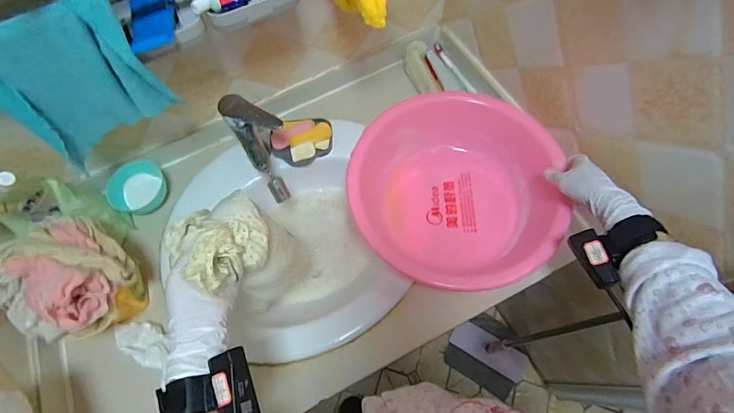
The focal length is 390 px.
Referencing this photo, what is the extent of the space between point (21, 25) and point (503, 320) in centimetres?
137.0

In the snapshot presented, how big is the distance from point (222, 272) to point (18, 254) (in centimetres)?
29.2

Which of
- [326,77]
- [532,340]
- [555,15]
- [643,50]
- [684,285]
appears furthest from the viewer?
[532,340]

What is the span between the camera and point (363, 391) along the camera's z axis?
4.152 ft

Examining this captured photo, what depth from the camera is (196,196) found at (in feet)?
2.544

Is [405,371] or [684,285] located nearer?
[684,285]

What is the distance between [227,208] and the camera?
510mm

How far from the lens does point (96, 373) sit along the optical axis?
624 millimetres

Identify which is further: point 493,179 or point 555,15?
point 493,179

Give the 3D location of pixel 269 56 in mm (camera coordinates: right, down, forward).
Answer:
(-176, -271, 702)

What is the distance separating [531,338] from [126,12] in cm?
131.2

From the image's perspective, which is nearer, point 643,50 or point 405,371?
point 643,50

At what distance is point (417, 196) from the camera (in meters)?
0.707

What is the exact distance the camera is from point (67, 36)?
44.0 centimetres

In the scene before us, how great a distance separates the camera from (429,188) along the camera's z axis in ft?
2.351

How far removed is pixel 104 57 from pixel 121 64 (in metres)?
0.018

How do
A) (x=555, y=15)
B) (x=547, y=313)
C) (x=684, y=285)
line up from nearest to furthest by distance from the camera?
1. (x=684, y=285)
2. (x=555, y=15)
3. (x=547, y=313)

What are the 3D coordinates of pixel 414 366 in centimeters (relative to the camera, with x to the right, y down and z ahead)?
(16.0, 53.1, 129.4)

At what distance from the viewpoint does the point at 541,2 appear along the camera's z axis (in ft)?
1.878

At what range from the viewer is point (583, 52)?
544 millimetres

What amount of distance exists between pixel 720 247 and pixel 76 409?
3.101 feet

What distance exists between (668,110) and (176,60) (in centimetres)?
69.7

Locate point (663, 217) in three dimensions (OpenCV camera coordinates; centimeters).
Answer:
(41.8, 1.6, 54.7)
